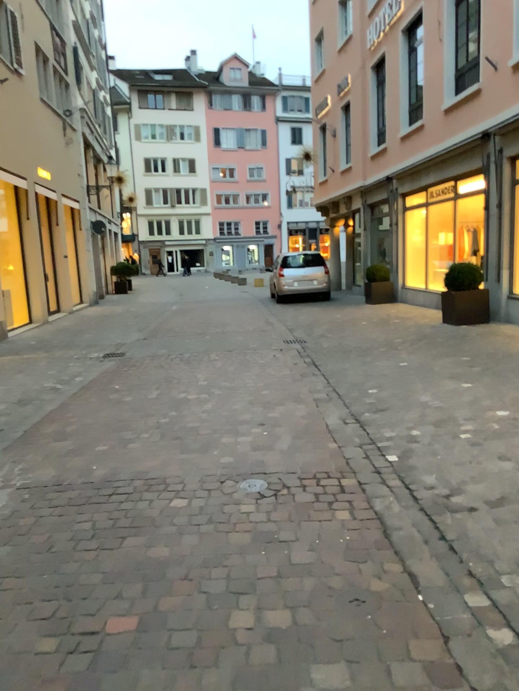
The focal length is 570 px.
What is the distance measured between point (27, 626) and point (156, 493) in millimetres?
1212

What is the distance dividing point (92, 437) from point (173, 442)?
68 cm

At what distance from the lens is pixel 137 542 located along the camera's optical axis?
2.72 meters

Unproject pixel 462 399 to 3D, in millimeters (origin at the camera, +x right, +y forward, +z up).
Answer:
(1746, 4883, -528)

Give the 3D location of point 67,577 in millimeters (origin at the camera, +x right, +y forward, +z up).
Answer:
(-816, 2439, -1027)

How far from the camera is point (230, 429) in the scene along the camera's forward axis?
448 centimetres

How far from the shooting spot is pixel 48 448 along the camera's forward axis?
4227 mm

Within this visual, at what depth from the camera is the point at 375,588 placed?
7.44 feet

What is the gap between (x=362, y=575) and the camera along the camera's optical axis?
93.3 inches

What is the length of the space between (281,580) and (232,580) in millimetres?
201

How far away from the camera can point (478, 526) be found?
2711 millimetres

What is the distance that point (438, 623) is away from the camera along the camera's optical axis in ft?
6.72

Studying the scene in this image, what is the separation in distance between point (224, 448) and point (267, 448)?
0.31 meters

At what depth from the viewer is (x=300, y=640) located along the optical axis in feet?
6.48

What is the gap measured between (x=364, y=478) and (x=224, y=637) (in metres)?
1.63

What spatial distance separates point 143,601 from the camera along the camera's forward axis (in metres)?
2.23

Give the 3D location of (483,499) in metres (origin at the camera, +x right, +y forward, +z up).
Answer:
(1.18, 2.99, -0.85)
